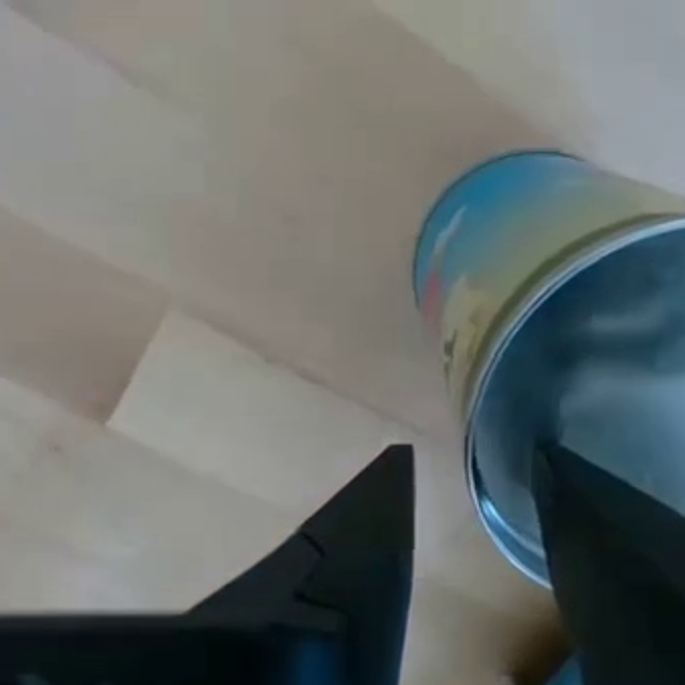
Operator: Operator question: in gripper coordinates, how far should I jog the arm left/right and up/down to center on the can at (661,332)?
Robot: Go 2.9 cm to the right and 2.1 cm up.
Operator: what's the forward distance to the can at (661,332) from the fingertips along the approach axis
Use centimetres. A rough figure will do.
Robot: 1 centimetre.
